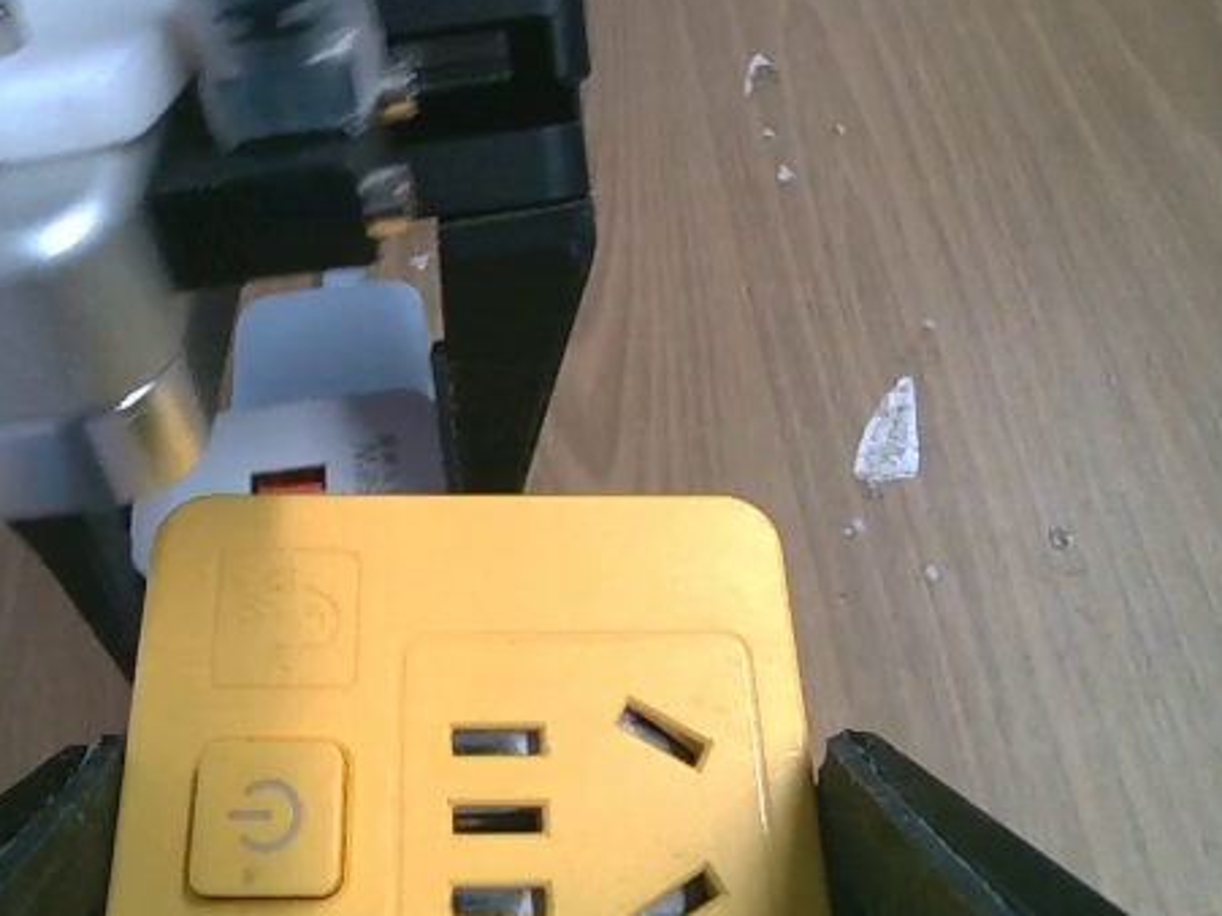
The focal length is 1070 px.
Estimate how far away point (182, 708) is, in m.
0.091
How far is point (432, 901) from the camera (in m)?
0.085
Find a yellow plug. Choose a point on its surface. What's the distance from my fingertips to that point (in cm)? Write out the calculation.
Where the fingertips would meet: pixel (475, 810), depth ~ 9.5 cm
Yellow plug: pixel (499, 584), depth ~ 9.7 cm
Ahead = object depth - fingertip depth = 9.7 - 9.5 = 0.2 cm
Right of the fingertips ~ 0.2 cm
Down from the fingertips ~ -2.0 cm
Distance = sqrt(ahead**2 + right**2 + down**2) = sqrt(0.2**2 + 0.2**2 + (-2.0)**2) = 2.0 cm
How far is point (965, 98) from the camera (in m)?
0.277
